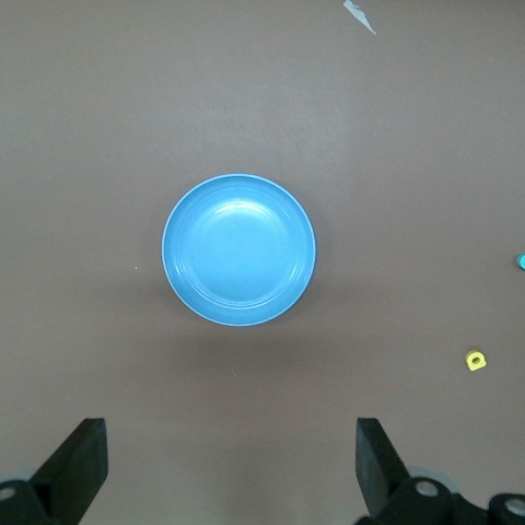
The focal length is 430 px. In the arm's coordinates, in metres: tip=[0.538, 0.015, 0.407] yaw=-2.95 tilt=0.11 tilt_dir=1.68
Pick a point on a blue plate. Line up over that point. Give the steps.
Blue plate: pixel (237, 246)
Going straight down, the gripper lands at: (254, 253)
Offset right in the picture ≈ -0.020 m
Offset up in the picture ≈ 0.010 m
Picture right, in the arm's axes = (cos(yaw), sin(yaw)) = (cos(-2.95), sin(-2.95)) = (-0.982, -0.190)
Picture up, in the arm's axes = (-sin(yaw), cos(yaw)) = (0.190, -0.982)
Move = offset right × picture right + offset up × picture up = -0.020 × (-0.982, -0.190) + 0.010 × (0.190, -0.982) = (0.022, -0.006) m
New position = tip + move = (0.538, 0.015) + (0.022, -0.006) = (0.560, 0.009) m
Distance to move = √(0.022² + (-0.006)²) = 0.023 m
Already lined up (within 0.02 m)? 0.023 ≥ 0.02, so no
